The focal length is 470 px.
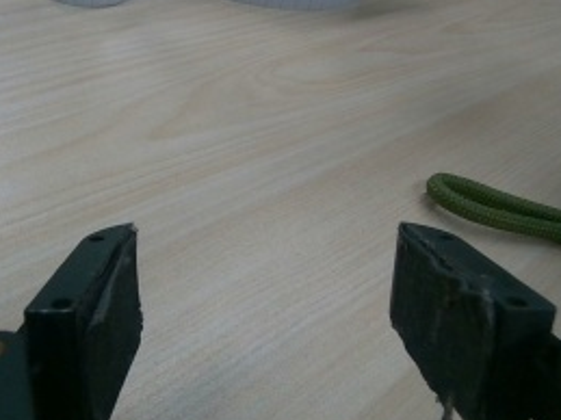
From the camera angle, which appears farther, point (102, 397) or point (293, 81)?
point (293, 81)

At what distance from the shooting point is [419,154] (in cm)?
23.4

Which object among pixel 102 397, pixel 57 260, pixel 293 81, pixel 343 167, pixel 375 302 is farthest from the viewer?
pixel 293 81

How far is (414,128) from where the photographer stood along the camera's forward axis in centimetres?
24.9

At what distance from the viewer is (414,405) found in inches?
5.62

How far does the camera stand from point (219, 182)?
0.188m

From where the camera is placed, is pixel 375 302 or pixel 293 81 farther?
pixel 293 81

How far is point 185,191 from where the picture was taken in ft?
0.592

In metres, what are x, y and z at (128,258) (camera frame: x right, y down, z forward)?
(-0.030, 0.010, 0.090)

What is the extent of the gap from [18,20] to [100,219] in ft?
0.484

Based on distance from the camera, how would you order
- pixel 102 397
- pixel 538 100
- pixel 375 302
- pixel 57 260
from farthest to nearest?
pixel 538 100
pixel 375 302
pixel 57 260
pixel 102 397

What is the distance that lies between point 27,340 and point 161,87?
179 mm

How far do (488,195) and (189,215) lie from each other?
13.0cm

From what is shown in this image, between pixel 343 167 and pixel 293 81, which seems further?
pixel 293 81

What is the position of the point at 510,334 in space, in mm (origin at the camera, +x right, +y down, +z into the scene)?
(33, 18, 71)

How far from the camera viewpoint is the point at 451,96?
0.282 metres

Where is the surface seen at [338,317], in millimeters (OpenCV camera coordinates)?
(19, 36, 158)

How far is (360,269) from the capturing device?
0.572 ft

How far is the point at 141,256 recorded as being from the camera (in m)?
0.154

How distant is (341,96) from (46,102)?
5.76 inches

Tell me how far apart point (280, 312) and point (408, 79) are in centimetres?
18.6

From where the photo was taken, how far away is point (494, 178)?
23.5cm

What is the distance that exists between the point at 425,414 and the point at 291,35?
8.89 inches
